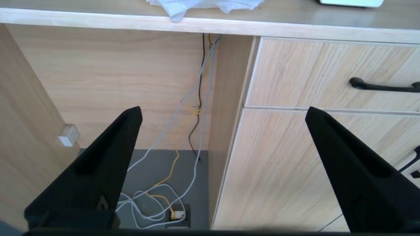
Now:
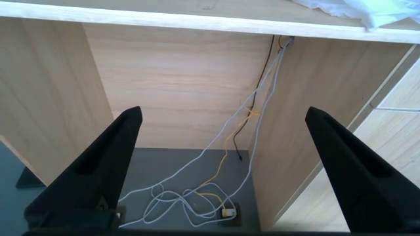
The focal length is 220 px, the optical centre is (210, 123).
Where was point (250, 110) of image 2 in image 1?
[196, 109]
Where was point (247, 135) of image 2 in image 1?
[202, 135]
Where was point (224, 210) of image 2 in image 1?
[173, 212]
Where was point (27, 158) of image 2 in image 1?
out of view
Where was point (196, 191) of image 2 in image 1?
[147, 192]
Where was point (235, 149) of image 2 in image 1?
[191, 149]
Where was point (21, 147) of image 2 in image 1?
out of view
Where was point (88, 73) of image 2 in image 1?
[17, 73]
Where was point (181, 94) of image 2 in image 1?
[124, 94]
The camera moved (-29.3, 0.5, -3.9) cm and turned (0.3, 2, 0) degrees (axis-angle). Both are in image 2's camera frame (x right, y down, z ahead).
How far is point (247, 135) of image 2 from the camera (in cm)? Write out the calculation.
Match in image 1: (202, 135)
Lens distortion: small
With the camera's turn undone = (202, 135) rotated by (-0.3, -2, 0) degrees = (194, 136)
Shift in x = 194 - 247 = -53 px
Pixels from centre = 194 - 210 = -16 px
Depth = (focal length * move right - pixels from centre * move ahead) / shift = (220 * (-29.3) - (-16) * (-3.9)) / (-53) = (-6446 - 62.4) / (-53) = -6508.4 / (-53) = 122.8 cm
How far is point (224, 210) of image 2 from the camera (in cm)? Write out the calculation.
Match in image 1: (173, 212)
Lens distortion: small
With the camera's turn undone = (173, 212) rotated by (-0.3, -2, 0) degrees = (165, 214)
Shift in x = 165 - 224 = -59 px
Pixels from centre = 165 - 210 = -45 px
Depth = (focal length * move right - pixels from centre * move ahead) / shift = (220 * (-29.3) - (-45) * (-3.9)) / (-59) = (-6446 - 175.5) / (-59) = -6621.5 / (-59) = 112.2 cm
